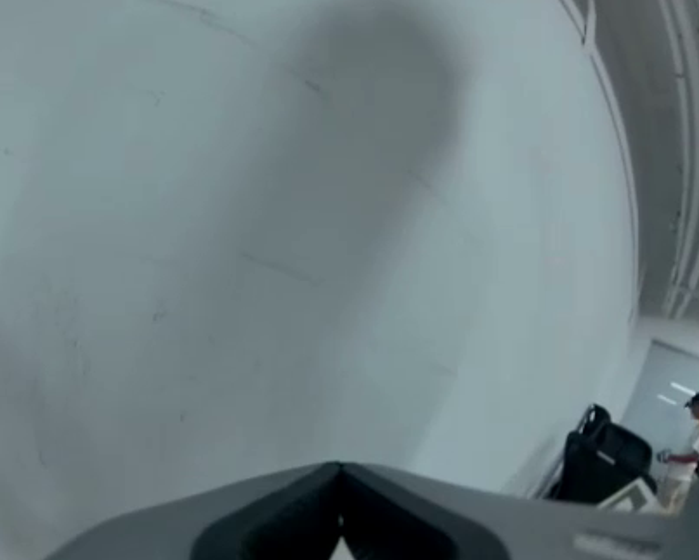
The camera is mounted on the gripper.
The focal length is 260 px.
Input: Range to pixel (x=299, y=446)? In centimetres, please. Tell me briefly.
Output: Pixel (x=299, y=446) has a depth from the camera of 26.1 cm.
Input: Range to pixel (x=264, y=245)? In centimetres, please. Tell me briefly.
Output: Pixel (x=264, y=245) has a depth from the camera of 23.1 cm.
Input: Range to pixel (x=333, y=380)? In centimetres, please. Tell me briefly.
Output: Pixel (x=333, y=380) has a depth from the camera of 27.9 cm.
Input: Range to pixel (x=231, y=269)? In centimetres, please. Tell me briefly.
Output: Pixel (x=231, y=269) has a depth from the camera of 21.8 cm.
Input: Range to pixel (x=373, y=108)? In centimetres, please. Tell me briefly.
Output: Pixel (x=373, y=108) has a depth from the camera of 26.5 cm.
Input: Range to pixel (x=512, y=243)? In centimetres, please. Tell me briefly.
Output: Pixel (x=512, y=243) has a depth from the camera of 42.0 cm.
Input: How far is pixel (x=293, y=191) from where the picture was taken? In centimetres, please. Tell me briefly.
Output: Pixel (x=293, y=191) appears at a camera distance of 23.9 cm.
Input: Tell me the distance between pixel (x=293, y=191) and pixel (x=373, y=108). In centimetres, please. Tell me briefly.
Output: The distance of pixel (x=293, y=191) from pixel (x=373, y=108) is about 12.9 cm.
